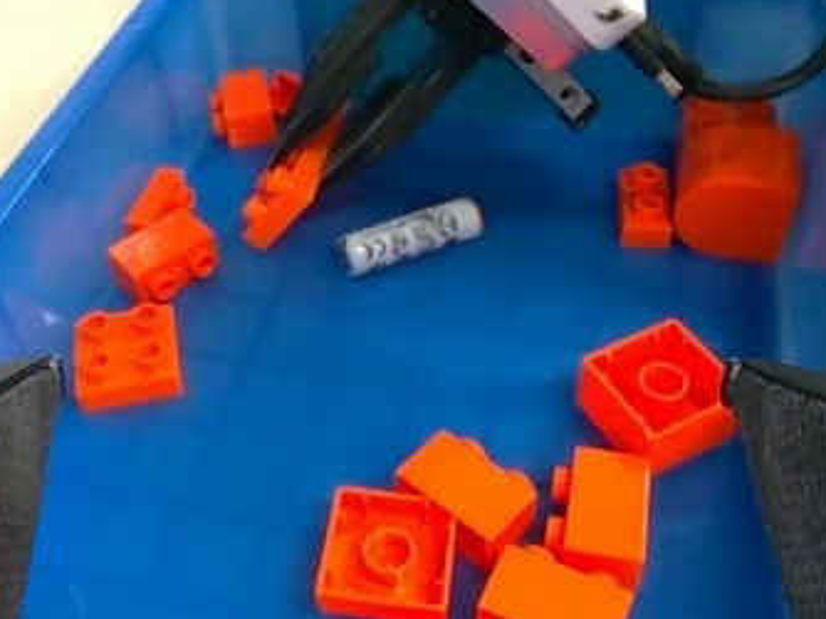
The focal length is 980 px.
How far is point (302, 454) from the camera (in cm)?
26.5
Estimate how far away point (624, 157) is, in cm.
33.7
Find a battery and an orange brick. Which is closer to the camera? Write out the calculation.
Battery: pixel (424, 231), depth ≈ 30.8 cm
Orange brick: pixel (490, 498), depth ≈ 23.2 cm
Depths: 23.2 < 30.8
Closer: orange brick
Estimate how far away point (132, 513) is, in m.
0.257
